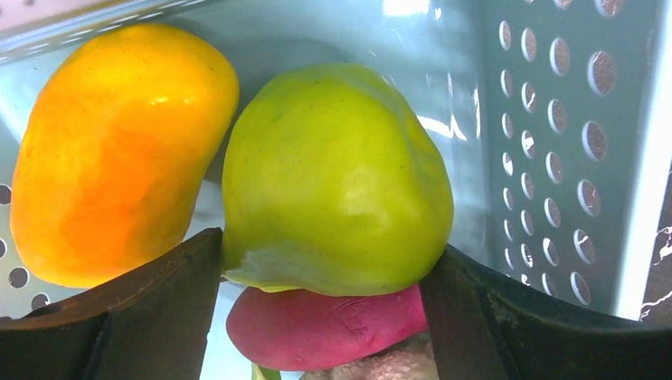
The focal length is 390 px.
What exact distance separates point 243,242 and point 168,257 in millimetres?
21

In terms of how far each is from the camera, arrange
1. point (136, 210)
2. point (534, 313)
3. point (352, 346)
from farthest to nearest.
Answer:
point (352, 346), point (136, 210), point (534, 313)

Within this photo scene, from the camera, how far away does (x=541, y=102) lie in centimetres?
10.5

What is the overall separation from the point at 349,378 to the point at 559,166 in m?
0.120

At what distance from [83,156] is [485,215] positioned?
0.508ft

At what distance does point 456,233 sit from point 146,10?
14.8cm

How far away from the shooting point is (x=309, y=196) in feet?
0.317

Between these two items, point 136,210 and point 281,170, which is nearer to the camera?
point 281,170

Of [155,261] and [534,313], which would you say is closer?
[534,313]

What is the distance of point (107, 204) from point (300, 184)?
0.219ft

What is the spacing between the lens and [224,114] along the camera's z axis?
0.118m

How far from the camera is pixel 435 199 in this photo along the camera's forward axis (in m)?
0.110

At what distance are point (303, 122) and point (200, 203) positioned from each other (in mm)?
95

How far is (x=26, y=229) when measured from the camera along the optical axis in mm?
125

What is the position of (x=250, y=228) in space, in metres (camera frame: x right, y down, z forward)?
(-0.024, 0.011, 0.108)

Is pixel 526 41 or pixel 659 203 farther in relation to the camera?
pixel 526 41

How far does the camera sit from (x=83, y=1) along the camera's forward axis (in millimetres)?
97

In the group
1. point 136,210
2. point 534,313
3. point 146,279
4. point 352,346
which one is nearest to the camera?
point 534,313

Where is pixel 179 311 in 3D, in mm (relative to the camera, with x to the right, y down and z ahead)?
(-41, 32, 101)

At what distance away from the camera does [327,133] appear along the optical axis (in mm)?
97

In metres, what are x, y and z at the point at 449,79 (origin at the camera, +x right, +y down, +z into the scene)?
(0.042, -0.041, 0.145)

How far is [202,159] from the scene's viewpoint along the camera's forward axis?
12.4cm

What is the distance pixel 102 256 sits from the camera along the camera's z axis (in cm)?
13.0
